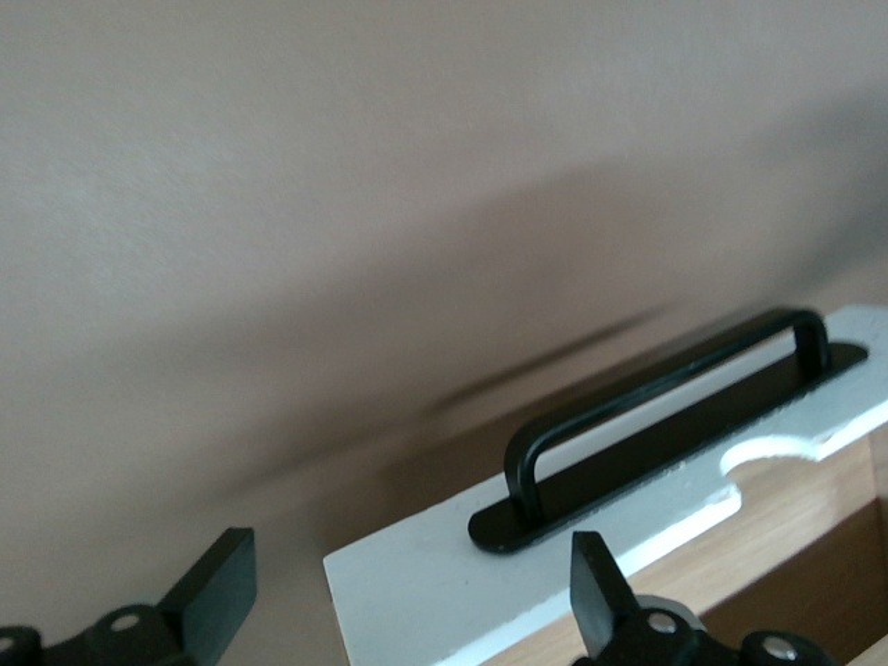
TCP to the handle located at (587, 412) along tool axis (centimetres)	5
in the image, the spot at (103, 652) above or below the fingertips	below
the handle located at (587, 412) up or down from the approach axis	up
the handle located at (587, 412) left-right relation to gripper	right
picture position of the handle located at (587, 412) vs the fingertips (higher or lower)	higher
